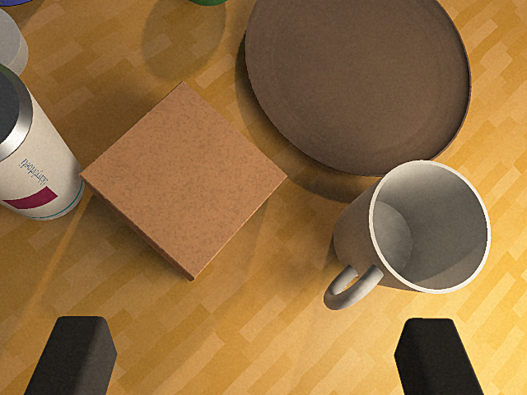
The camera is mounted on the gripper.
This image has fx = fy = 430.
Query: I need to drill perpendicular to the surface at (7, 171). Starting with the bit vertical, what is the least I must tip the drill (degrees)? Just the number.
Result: 90
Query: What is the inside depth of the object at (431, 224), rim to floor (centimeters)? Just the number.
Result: 7.9
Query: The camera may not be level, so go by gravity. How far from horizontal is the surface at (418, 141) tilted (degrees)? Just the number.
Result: 15
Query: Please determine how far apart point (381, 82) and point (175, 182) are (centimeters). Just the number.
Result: 21.5
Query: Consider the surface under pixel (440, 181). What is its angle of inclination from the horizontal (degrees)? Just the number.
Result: 86
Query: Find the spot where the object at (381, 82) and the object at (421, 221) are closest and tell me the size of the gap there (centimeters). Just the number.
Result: 1.3
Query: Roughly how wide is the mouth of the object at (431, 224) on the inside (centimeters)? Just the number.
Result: 8.0
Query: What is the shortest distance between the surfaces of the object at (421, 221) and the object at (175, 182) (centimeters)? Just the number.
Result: 5.2
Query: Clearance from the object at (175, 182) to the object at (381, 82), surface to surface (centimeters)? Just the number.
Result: 3.8
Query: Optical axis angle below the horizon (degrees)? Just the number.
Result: 73
